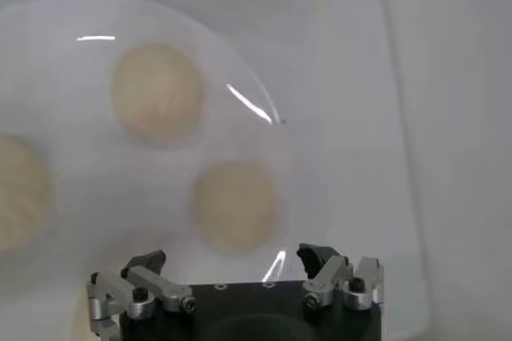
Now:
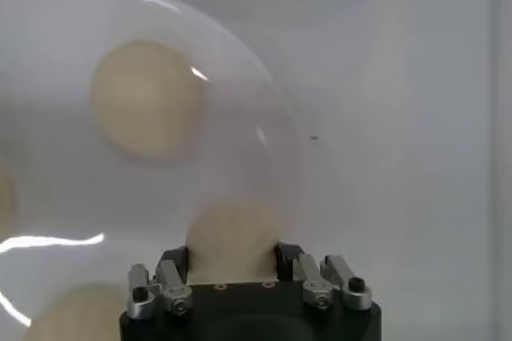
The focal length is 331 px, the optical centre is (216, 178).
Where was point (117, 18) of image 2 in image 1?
[125, 27]
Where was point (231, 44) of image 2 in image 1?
[216, 49]
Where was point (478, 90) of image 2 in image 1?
[385, 83]
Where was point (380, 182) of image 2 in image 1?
[332, 154]
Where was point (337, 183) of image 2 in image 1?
[304, 157]
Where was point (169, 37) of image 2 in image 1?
[168, 43]
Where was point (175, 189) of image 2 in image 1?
[185, 169]
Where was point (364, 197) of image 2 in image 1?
[323, 167]
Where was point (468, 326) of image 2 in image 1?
[405, 260]
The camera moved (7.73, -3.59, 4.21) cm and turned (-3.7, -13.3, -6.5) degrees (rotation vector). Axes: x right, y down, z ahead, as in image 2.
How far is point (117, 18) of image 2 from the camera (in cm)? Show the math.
Match in image 1: (125, 27)
Lens distortion: small
With the camera's turn undone = (125, 27) rotated by (3.7, 13.3, 6.5) degrees = (221, 0)
Disparity in x = 221 - 117 = 104 px
Pixels from centre = 221 - 216 = 5 px
Depth = (focal length * move right - pixels from centre * move ahead) / disparity = (331 * 7.73 - 5 * 4.21) / 104 = (2558.63 - 21.05) / 104 = 2537.58 / 104 = 24.4 cm
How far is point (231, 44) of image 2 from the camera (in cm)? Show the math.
Match in image 1: (216, 49)
Lens distortion: small
With the camera's turn undone = (216, 49) rotated by (3.7, 13.3, 6.5) degrees = (312, 24)
Disparity in x = 312 - 231 = 81 px
Pixels from centre = 312 - 216 = 96 px
Depth = (focal length * move right - pixels from centre * move ahead) / disparity = (331 * 7.73 - 96 * 4.21) / 81 = (2558.63 - 404.16) / 81 = 2154.47 / 81 = 26.6 cm
